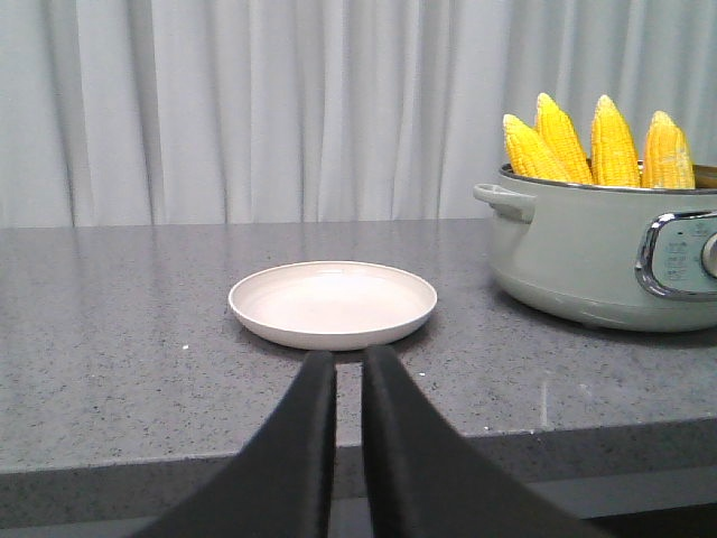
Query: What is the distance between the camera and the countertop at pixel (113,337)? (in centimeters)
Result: 50.4cm
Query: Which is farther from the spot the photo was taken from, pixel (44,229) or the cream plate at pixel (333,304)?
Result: Pixel (44,229)
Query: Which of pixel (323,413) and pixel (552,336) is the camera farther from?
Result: Pixel (552,336)
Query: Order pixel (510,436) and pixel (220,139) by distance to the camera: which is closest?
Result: Pixel (510,436)
